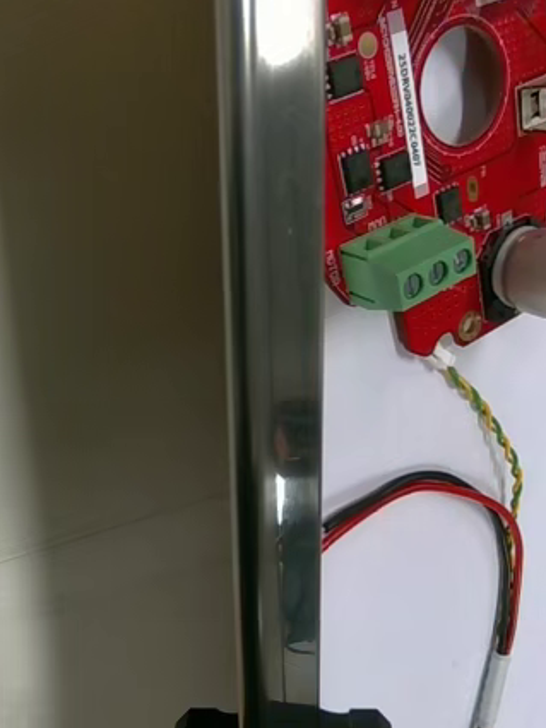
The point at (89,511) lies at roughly 0.12m from the camera.
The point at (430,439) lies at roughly 0.18m from the camera.
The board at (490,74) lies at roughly 0.15m from the camera.
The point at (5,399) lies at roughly 0.11m from the camera.
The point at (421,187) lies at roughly 0.15m from the camera.
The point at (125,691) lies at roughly 0.13m from the camera.
